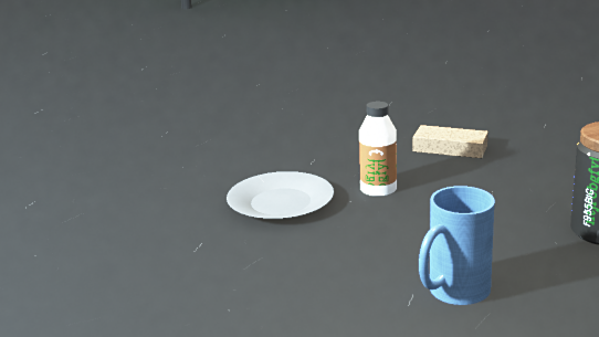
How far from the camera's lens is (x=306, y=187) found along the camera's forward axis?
3.801ft

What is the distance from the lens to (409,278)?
0.936 meters

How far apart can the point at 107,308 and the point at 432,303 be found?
357 mm

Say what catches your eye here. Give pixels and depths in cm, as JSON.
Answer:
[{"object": "box", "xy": [450, 141], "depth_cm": 124.5}, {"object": "bottle", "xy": [378, 151], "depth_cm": 111.1}, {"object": "mug", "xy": [459, 245], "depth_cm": 85.2}, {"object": "plate", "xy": [280, 195], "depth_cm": 115.0}]

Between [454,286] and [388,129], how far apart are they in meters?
0.299

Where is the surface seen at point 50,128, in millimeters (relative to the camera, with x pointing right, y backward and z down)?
(-430, -1452, -70)

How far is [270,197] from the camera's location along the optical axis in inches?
45.08

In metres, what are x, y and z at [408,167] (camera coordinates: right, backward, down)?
(0.165, -1.221, -0.001)

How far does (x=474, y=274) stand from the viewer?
0.867 meters

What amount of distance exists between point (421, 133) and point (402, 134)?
0.235 feet

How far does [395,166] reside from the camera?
44.65 inches

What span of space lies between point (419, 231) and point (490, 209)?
0.201 m

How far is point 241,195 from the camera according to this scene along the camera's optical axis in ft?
3.742

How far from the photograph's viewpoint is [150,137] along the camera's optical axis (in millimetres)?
1390

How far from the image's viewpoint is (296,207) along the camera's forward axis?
1112mm
